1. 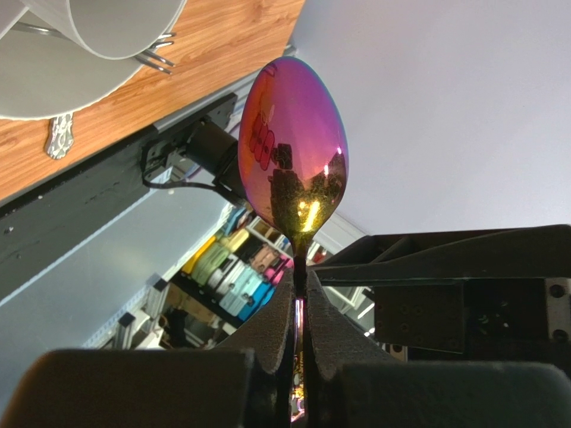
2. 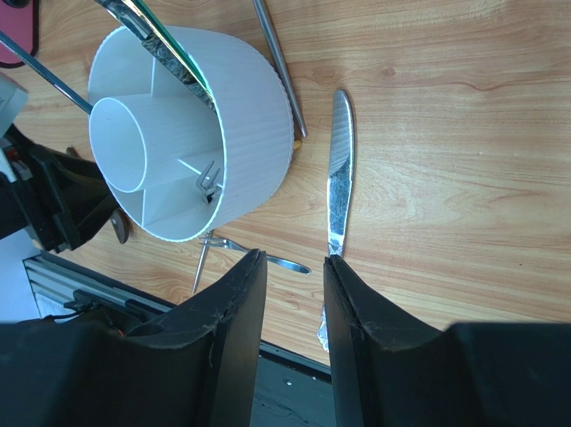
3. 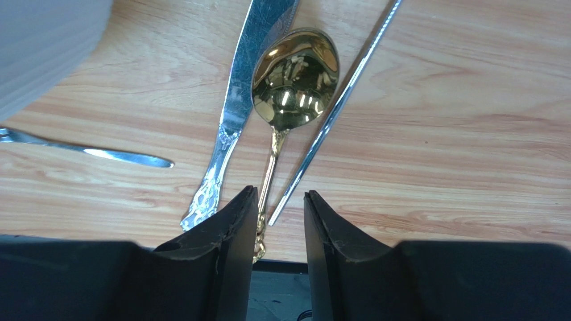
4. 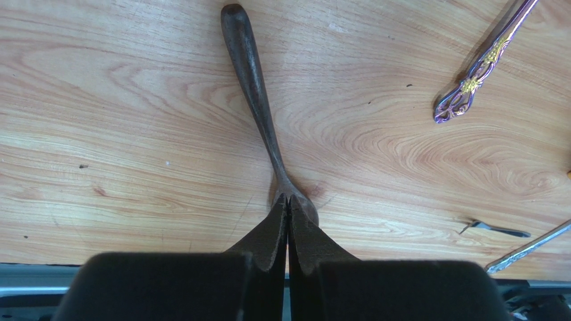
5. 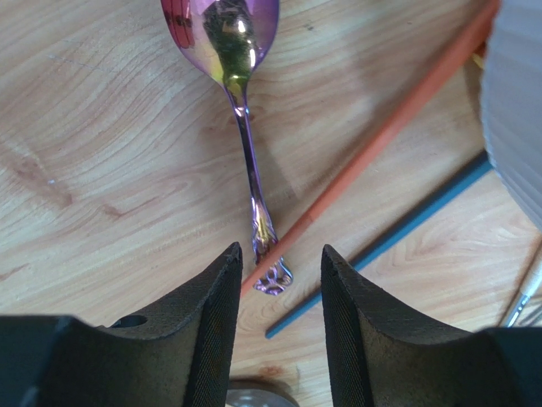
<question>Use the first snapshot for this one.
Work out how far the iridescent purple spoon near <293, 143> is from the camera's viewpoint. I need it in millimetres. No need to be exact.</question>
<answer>116 millimetres.</answer>
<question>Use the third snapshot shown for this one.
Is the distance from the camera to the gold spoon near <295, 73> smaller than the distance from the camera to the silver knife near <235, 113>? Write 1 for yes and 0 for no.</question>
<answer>1</answer>
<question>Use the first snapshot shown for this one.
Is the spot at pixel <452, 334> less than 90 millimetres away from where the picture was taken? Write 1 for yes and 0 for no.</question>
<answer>0</answer>
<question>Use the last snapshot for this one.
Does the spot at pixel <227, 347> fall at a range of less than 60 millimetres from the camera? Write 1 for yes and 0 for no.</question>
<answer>0</answer>
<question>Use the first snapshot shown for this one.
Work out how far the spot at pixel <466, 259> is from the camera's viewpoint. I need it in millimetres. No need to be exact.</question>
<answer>167 millimetres.</answer>
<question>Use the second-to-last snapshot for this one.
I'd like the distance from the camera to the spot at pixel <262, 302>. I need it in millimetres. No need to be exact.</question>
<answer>51 millimetres.</answer>
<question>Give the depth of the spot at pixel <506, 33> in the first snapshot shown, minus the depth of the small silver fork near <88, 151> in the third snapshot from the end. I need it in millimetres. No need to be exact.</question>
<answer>391 millimetres.</answer>
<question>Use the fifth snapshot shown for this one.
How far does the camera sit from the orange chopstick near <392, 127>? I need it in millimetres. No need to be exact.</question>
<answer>142 millimetres.</answer>
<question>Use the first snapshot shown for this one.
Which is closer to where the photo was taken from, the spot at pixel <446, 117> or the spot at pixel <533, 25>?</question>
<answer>The spot at pixel <533, 25>.</answer>
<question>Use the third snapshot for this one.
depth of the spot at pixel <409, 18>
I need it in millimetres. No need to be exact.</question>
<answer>139 millimetres.</answer>
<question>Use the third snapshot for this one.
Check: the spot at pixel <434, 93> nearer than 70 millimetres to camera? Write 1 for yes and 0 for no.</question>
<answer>0</answer>
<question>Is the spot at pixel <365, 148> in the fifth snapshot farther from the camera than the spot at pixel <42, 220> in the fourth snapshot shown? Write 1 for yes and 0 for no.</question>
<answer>0</answer>
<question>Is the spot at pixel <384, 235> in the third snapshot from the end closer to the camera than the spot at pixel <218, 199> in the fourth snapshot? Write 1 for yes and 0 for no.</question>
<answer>0</answer>
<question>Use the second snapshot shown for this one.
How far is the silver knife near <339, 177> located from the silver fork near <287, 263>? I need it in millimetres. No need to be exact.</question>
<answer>104 millimetres.</answer>
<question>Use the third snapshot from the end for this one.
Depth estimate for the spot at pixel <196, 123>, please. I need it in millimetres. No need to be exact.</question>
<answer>175 millimetres.</answer>
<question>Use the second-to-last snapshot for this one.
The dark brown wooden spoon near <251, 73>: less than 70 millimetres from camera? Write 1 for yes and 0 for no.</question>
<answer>0</answer>
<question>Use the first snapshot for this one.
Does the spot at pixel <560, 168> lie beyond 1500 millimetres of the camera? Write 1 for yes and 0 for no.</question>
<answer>0</answer>
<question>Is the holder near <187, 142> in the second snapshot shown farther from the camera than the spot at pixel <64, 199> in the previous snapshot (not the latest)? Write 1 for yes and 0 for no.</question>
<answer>1</answer>
